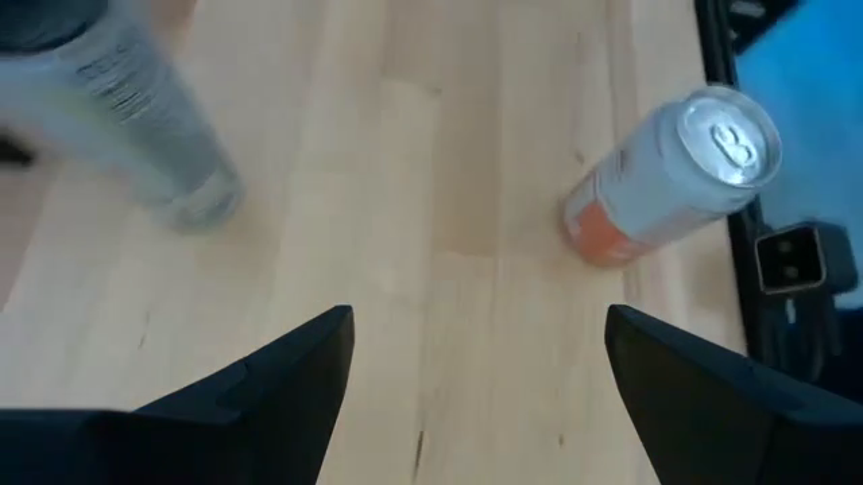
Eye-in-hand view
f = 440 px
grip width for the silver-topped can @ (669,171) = 6.2 cm
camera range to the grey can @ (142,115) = 16.7 cm
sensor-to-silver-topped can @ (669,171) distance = 20.5 cm
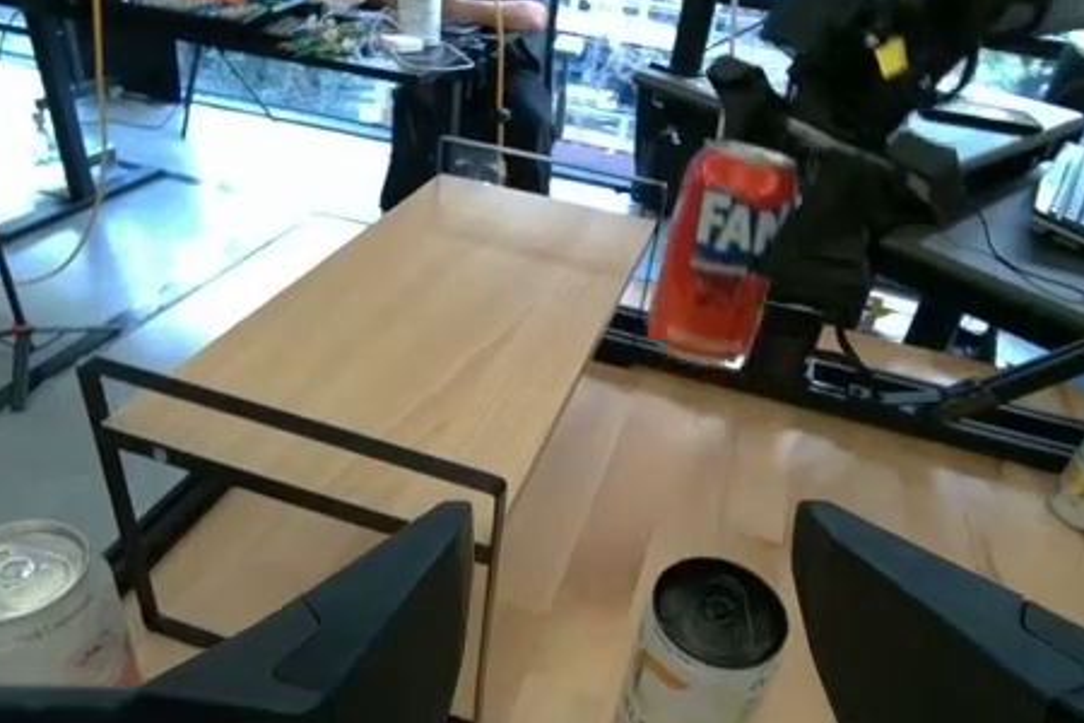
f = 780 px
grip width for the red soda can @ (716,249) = 5.3 cm
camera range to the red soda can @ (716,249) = 43.7 cm
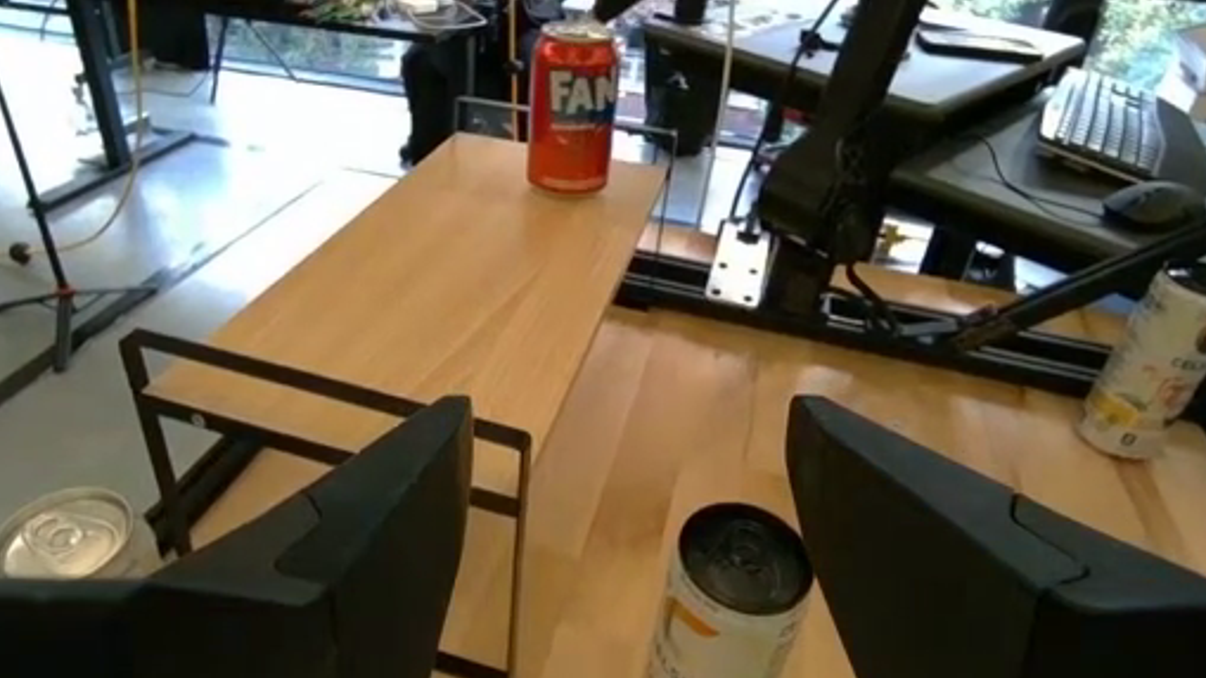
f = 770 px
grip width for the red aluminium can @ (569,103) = 6.4 cm
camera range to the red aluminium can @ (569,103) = 56.9 cm
